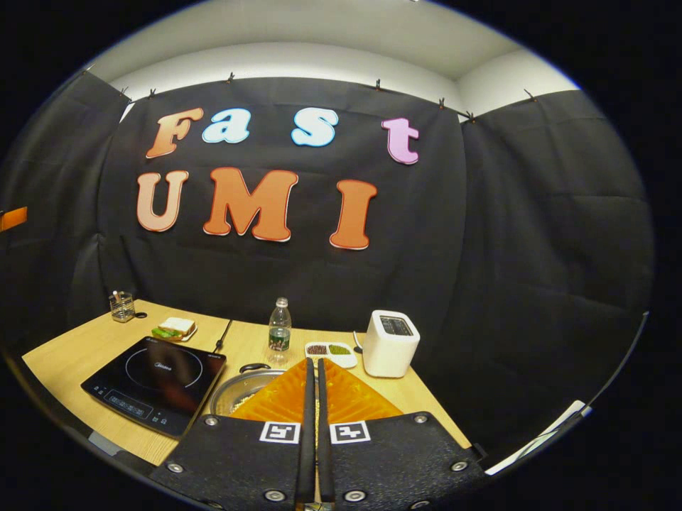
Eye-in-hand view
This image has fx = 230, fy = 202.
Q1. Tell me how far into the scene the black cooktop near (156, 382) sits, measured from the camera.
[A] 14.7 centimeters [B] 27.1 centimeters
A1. B

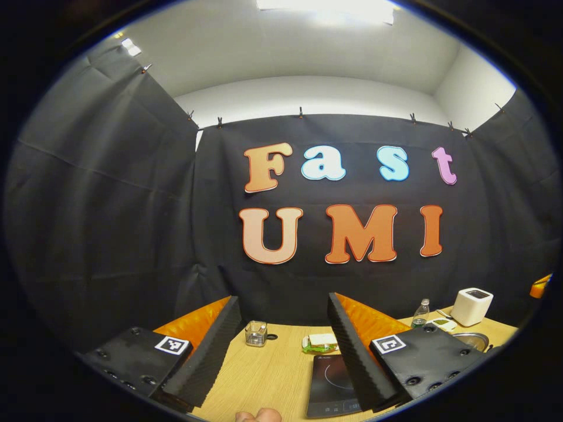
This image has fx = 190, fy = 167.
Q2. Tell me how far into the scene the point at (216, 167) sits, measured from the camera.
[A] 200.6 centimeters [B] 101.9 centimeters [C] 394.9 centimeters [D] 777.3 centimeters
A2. B

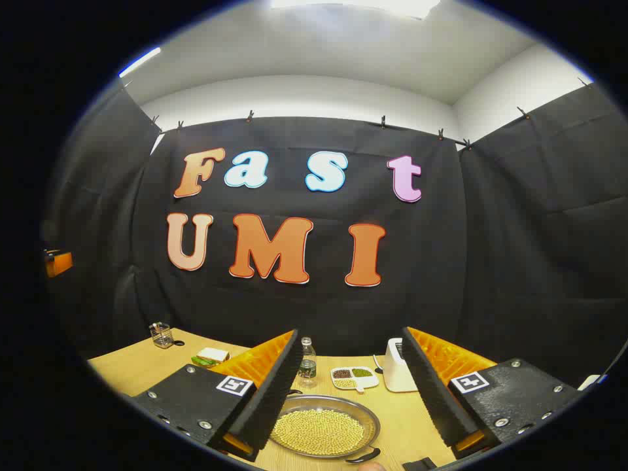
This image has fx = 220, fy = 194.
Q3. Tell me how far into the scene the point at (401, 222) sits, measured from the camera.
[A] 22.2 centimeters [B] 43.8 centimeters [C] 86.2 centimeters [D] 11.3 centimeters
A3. C

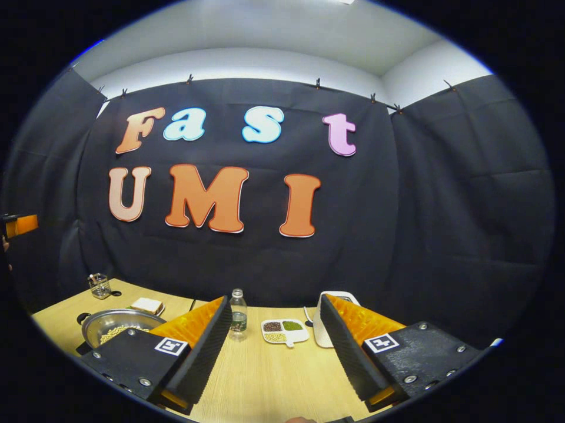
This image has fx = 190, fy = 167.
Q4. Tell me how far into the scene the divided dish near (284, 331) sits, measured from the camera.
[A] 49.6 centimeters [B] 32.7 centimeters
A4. A

